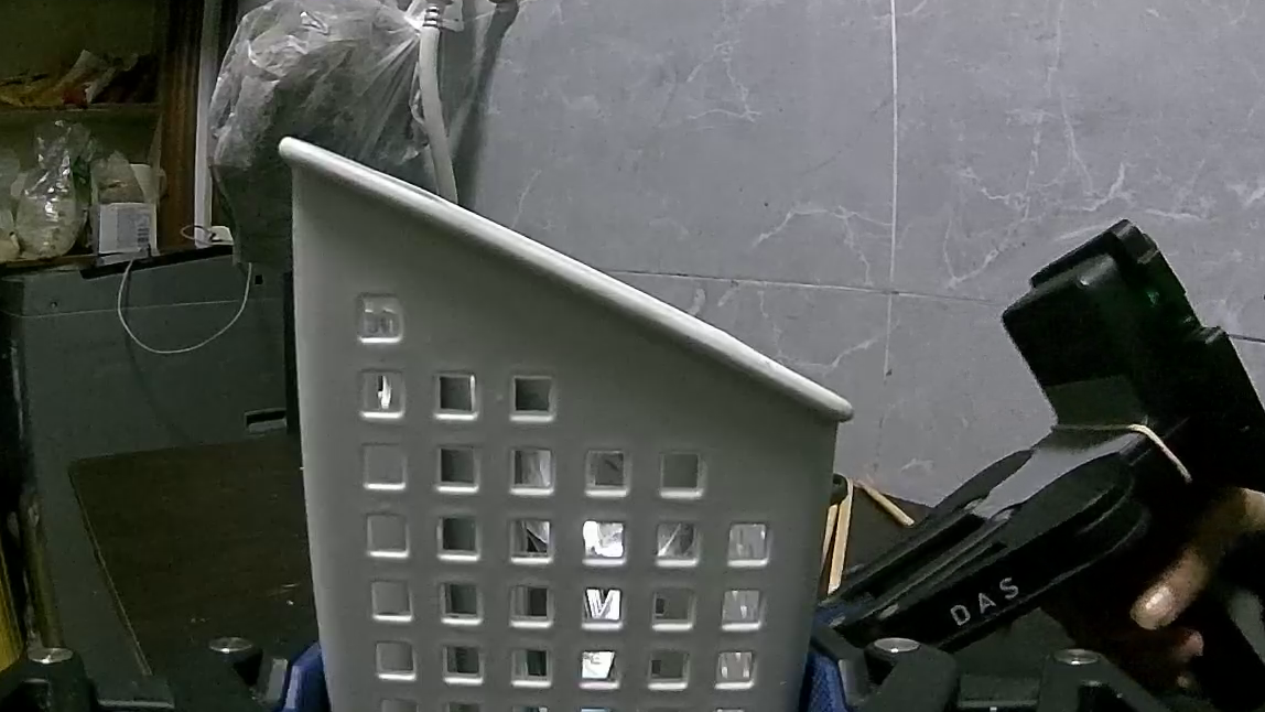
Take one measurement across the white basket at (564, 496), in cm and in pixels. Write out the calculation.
Actual span ≈ 6.8 cm
Edge pixels: (304, 485), (828, 490)
Span in pixels = √((828 - 304)² + (490 - 485)²) = 524 px
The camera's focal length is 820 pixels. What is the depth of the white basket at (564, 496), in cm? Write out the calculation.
Distance = focal length · actual span / span in pixels = 820 · 6.8 / 524 = 10.6 cm
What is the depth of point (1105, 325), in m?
0.21
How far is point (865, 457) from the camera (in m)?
0.57
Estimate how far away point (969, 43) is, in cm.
46.7
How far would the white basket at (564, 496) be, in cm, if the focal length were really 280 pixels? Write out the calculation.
Distance = focal length · actual span / span in pixels = 280 · 6.8 / 524 = 3.6 cm
